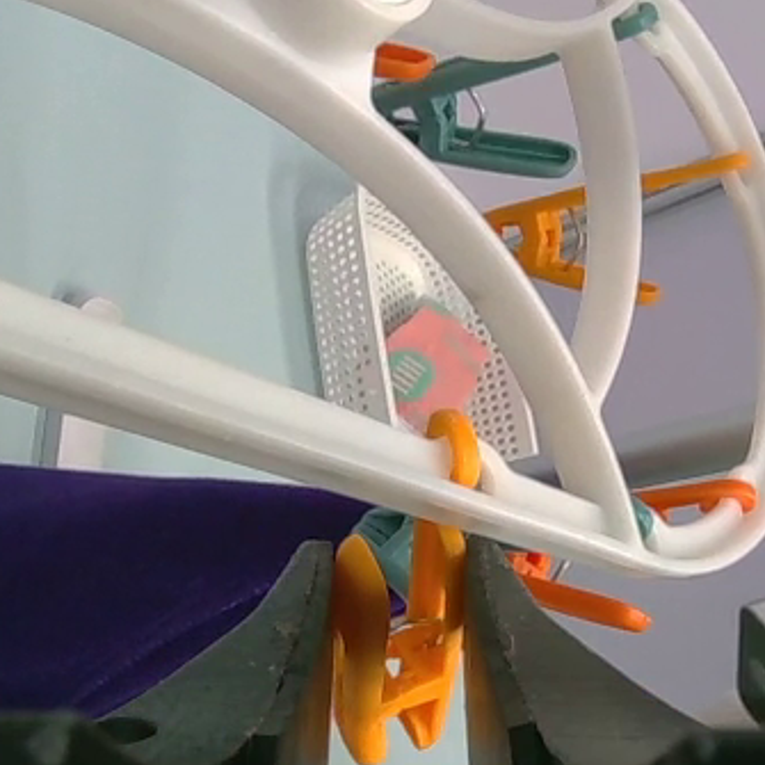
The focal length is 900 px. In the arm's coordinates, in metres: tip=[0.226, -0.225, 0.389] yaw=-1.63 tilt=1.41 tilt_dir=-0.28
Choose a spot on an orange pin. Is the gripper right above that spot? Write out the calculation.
Orange pin: pixel (364, 693)
Spot straight below the gripper: (383, 560)
Gap right in the picture ~ -0.009 m
Gap up in the picture ~ -0.024 m
Picture right, in the arm's axes = (cos(yaw), sin(yaw)) = (cos(-1.63), sin(-1.63)) = (-0.059, -0.998)
Picture up, in the arm's axes = (-sin(yaw), cos(yaw)) = (0.998, -0.059)
Move = gap right * picture right + gap up * picture up = -0.009 * (-0.059, -0.998) + (-0.024) * (0.998, -0.059) = (-0.023, 0.010) m
Target = tip + move = (0.226, -0.225) + (-0.023, 0.010) = (0.203, -0.215) m
Length of the move = sqrt((-0.023)**2 + 0.010**2) = 0.025 m
Lined up (within 0.02 m)? 0.025 >= 0.02, so no
